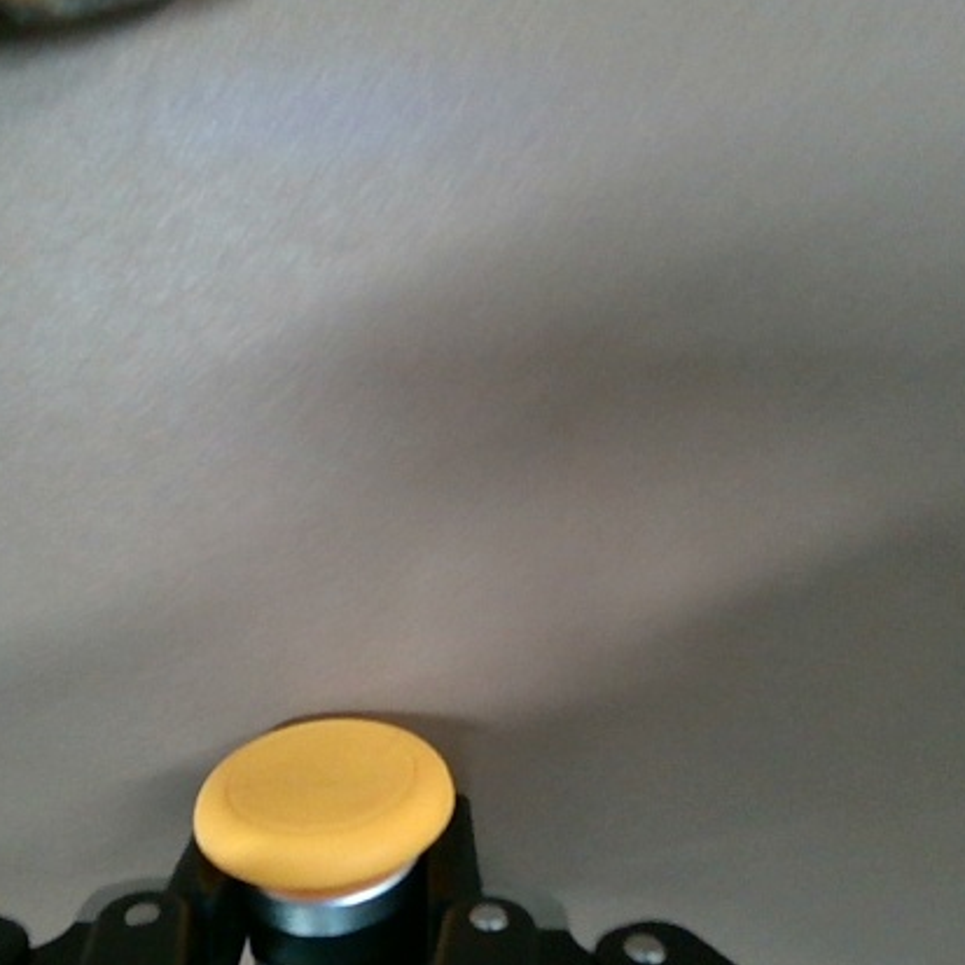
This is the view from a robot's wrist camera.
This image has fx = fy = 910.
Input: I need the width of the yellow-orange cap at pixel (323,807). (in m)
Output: 0.038m.
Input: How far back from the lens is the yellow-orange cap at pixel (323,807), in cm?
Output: 13.1cm.
